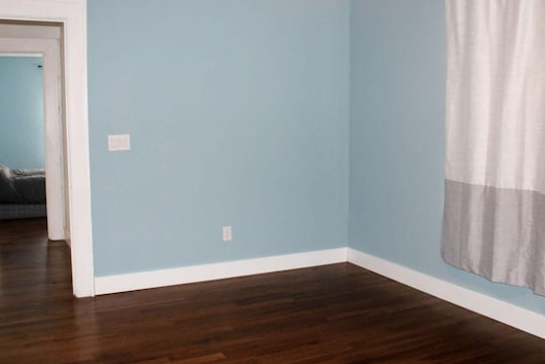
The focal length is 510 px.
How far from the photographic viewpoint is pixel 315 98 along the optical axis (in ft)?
14.7

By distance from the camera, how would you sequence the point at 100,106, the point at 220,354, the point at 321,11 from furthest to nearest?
the point at 321,11
the point at 100,106
the point at 220,354

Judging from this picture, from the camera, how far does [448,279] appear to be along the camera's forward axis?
3.74 m

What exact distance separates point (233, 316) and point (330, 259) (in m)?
1.49

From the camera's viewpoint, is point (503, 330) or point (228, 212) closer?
point (503, 330)

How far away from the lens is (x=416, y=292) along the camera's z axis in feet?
12.9

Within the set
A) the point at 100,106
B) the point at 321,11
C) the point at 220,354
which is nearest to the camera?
the point at 220,354

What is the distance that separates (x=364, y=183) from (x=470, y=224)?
131 centimetres

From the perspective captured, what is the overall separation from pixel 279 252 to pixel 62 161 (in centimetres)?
286

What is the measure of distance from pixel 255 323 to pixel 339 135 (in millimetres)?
2001

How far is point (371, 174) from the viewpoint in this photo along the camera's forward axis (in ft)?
14.6

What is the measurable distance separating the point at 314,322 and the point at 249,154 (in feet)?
4.96

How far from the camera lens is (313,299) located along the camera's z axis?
3.80 meters

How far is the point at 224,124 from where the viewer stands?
4.13 m

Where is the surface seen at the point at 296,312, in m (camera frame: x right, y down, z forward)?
(0.16, 0.89, 3.55)

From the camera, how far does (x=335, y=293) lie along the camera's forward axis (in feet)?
12.9

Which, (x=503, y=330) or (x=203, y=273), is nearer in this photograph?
(x=503, y=330)

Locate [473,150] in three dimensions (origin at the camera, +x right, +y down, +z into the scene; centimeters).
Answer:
(126, -20, 328)

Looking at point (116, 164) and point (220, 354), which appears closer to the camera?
point (220, 354)

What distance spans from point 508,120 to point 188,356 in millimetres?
2287

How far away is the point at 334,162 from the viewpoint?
4.65 m

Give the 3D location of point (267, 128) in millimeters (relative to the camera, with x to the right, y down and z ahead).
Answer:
(-40, -453, 4308)

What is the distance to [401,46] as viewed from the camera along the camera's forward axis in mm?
4004
